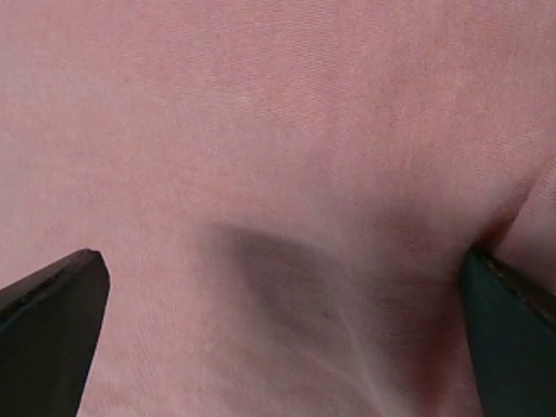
The fingertips would draw even with the cloth @ (275,41) after a forward move of 5.0 centimeters.
Lining my fingers up with the cloth @ (275,41) takes a sideways move of 0.3 centimeters to the left.
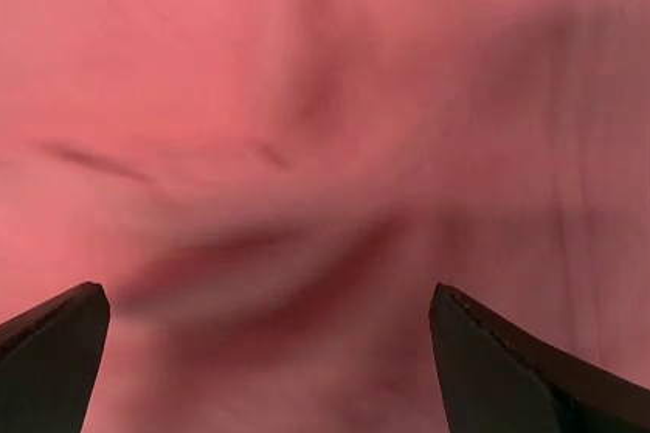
The fingertips would draw even with the cloth @ (259,92) after a forward move of 4.2 centimeters.
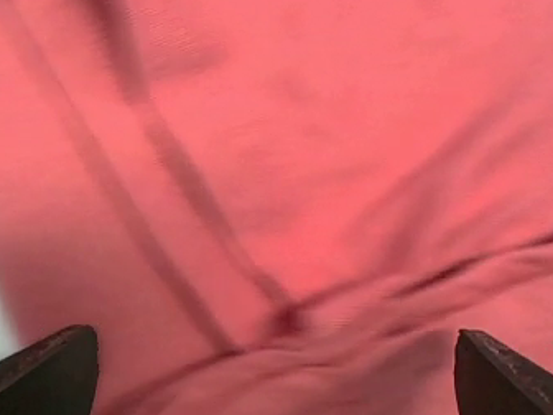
The fingertips would draw even with the cloth @ (287,125) after a forward move of 5.7 centimeters.
